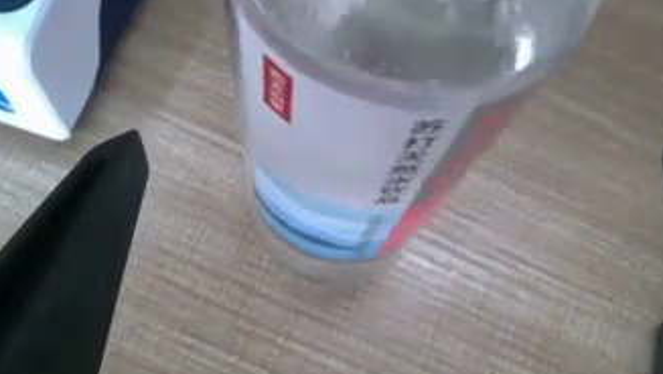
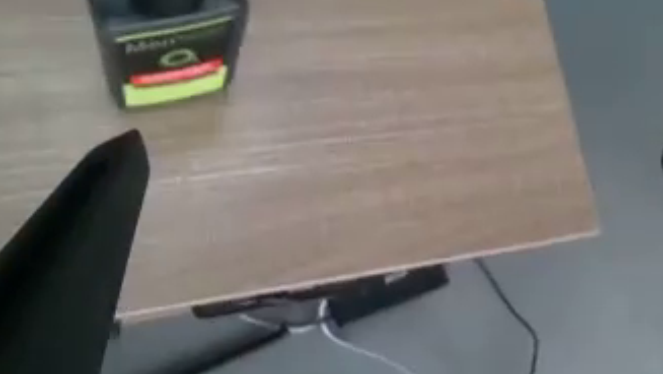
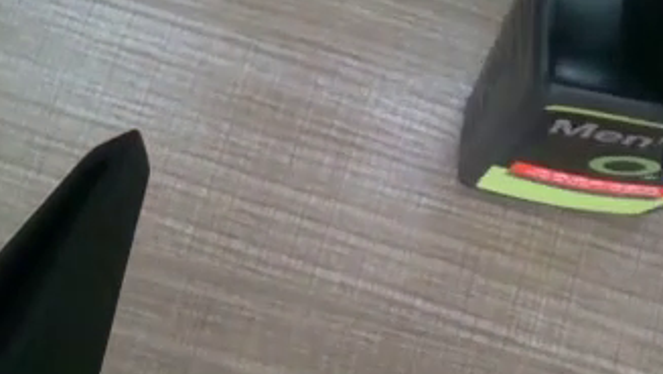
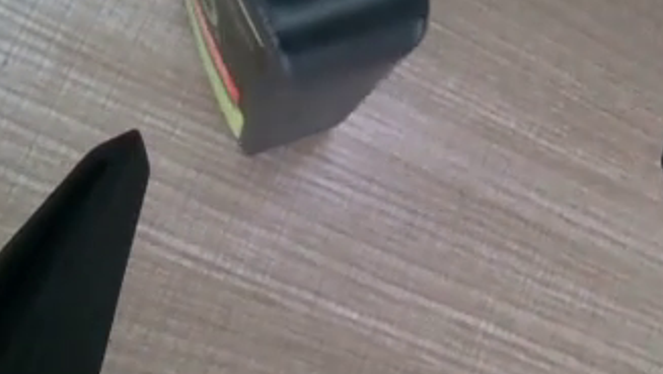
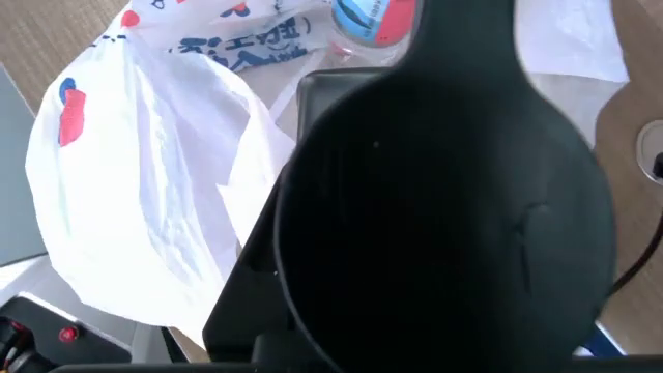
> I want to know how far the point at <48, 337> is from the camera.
70.3 centimetres.
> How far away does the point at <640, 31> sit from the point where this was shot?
27.7 centimetres.
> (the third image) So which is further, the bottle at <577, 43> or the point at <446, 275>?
The point at <446, 275>.
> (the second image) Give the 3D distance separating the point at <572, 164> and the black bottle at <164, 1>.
28.0 centimetres.
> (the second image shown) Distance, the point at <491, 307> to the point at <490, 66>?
85.9 centimetres.
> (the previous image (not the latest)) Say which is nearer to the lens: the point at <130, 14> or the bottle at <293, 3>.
The bottle at <293, 3>.
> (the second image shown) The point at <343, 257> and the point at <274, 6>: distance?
15.4 centimetres.
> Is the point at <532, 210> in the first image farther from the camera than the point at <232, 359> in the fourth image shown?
Yes.
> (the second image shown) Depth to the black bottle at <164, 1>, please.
26.4 centimetres.
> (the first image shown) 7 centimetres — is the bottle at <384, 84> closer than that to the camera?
No.
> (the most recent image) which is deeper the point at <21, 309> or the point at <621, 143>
The point at <21, 309>.
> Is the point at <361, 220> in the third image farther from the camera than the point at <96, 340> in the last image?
No.
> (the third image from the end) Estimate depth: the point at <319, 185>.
22.2 centimetres.
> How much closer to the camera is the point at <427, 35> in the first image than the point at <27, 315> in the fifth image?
61.2 centimetres.
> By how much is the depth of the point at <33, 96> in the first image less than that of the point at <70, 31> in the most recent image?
3.3 centimetres.
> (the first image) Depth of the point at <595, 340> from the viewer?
23.4 centimetres.
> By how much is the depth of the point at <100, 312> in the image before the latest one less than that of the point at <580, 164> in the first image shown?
14.9 centimetres.
